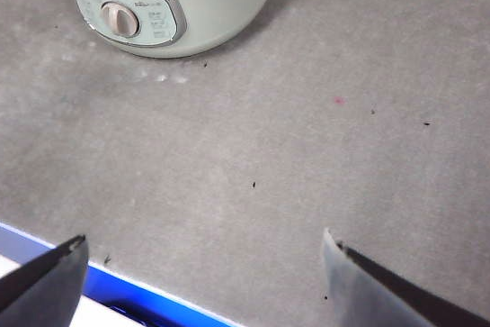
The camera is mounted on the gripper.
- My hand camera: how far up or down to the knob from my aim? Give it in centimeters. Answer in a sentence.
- Measured in the wrist cam image, the knob's vertical distance from the end effector's aim line is 6.2 cm up.
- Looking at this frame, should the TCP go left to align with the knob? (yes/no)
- yes
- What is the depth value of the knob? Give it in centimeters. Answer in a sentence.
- From the viewpoint of this photo, the knob is 40.4 cm away.
